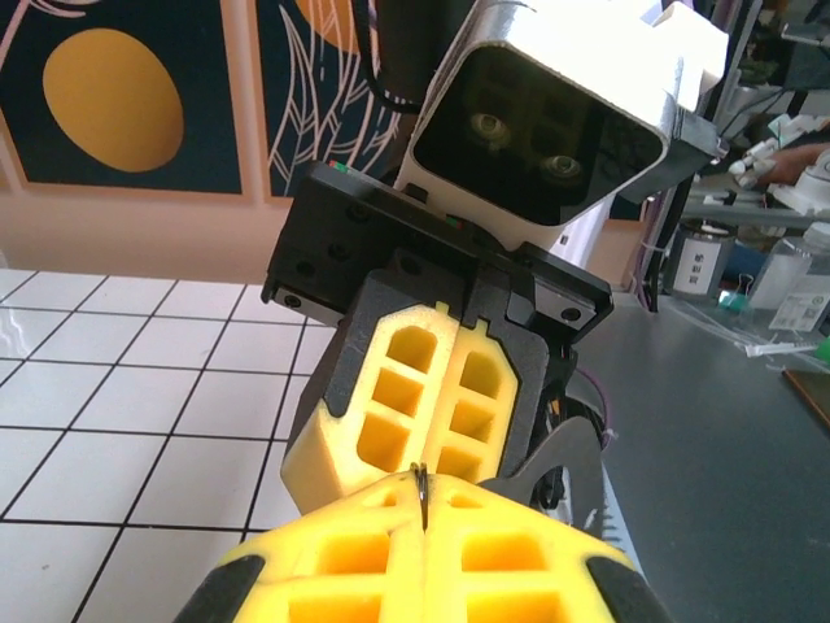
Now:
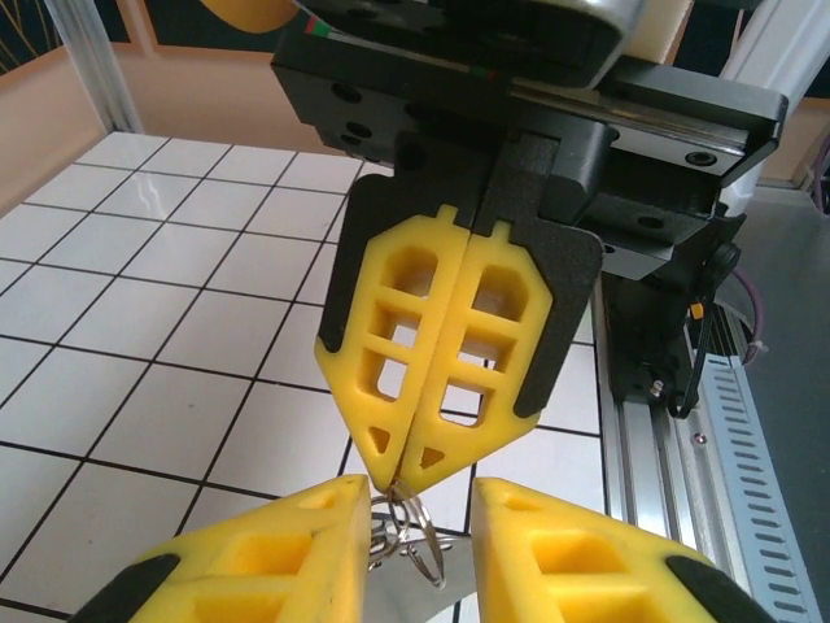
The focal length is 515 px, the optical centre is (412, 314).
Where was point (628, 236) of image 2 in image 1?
moved
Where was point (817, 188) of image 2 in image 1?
[641, 291]
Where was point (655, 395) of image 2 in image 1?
[530, 492]
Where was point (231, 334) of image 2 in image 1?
[99, 477]
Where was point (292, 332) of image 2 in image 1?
[168, 468]
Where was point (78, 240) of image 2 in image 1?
out of view
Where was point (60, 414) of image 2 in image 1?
out of view
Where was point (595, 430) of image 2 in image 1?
hidden
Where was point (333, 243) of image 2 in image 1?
[214, 368]
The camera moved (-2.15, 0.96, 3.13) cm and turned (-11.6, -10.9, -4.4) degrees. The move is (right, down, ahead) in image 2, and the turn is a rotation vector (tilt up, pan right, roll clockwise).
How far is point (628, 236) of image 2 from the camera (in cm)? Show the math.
In image 1: it moved, so can't triangulate
Depth by eye ≈ 13.8 cm
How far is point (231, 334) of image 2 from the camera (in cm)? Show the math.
In image 1: (99, 477)
Lens distortion: small
With the camera's turn undone = (99, 477) rotated by (11.6, 10.9, 4.4) degrees = (223, 341)
Shift in x = 223 - 231 = -8 px, too small to triangulate
Depth by eye ≈ 49.1 cm
